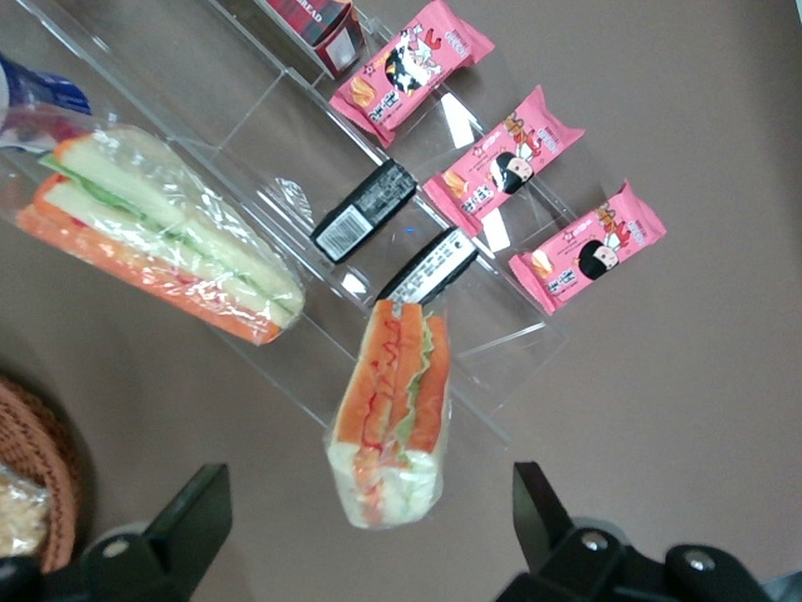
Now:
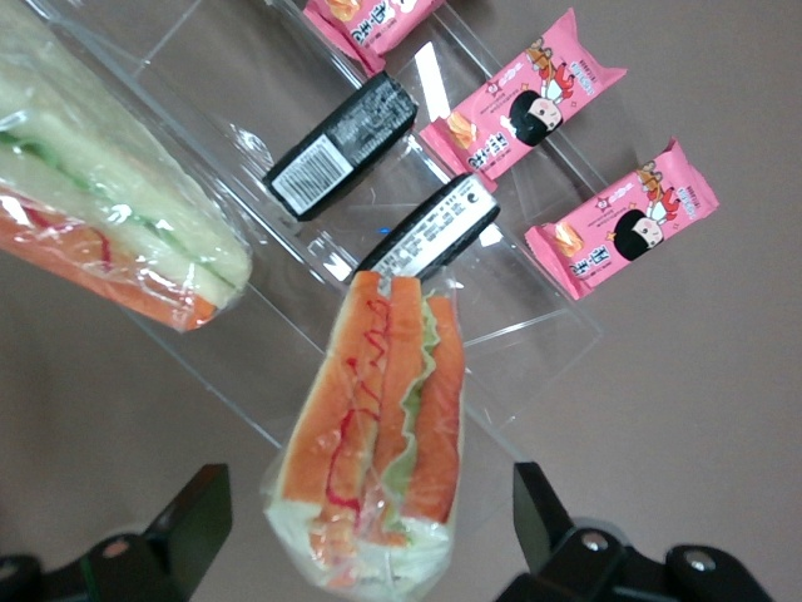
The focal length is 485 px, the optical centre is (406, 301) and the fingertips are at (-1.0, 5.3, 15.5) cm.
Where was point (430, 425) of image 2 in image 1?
[425, 401]
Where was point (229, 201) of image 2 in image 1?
[287, 253]
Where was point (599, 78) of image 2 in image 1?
[561, 140]
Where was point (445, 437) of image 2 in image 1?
[434, 408]
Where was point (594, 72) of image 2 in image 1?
[557, 135]
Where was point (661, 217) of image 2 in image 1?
[615, 245]
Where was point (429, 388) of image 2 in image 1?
[425, 379]
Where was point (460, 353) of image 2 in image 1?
[447, 355]
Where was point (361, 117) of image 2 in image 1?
[377, 191]
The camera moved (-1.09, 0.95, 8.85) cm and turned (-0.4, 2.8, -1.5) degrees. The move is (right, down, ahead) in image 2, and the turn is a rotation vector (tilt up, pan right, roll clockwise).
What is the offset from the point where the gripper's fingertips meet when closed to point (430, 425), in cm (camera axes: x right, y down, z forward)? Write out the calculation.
In image 1: (425, 401)
Lens distortion: small
With the camera's turn undone = (425, 401) rotated by (0.4, -2.8, 1.5) degrees = (399, 398)
Disparity in x = 399 - 430 = -31 px
Pixels from centre = 399 - 406 = -7 px
Depth = (focal length * move right - pixels from centre * move ahead) / disparity = (485 * (-1.09) - (-7) * 8.85) / (-31) = (-528.65 - (-61.95)) / (-31) = -466.7 / (-31) = 15.1 cm
Right of the camera = (x - centre x) * depth / focal length = (430 - 406) * 15.1 / 485 = 0.7 cm
Down from the camera = (y - centre y) * depth / focal length = (425 - 301) * 15.1 / 485 = 3.9 cm
From the fingertips = (right, down, depth) - fingertips = (0.7, 3.9, 15.1) - (-1.0, 5.3, 15.5) = (1.7, -1.4, -0.4) cm
Between the fingers? maybe
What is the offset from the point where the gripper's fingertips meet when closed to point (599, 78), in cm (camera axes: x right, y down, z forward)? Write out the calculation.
In image 1: (561, 140)
Lens distortion: small
With the camera's turn undone = (561, 140) rotated by (0.4, -2.8, 1.5) degrees = (540, 142)
Disparity in y = 142 - 78 = 64 px
Pixels from centre = 142 - 301 = -159 px
Depth = (focal length * move down - pixels from centre * move ahead) / disparity = (485 * 0.95 - (-159) * 8.85) / 64 = (460.75 - (-1407.15)) / 64 = 1867.9 / 64 = 29.2 cm
Right of the camera: about 11.8 cm
Down from the camera: about -13.6 cm
From the fingertips = (right, down, depth) - fingertips = (11.8, -13.6, 29.2) - (-1.0, 5.3, 15.5) = (12.8, -18.9, 13.7) cm
Between the fingers? no
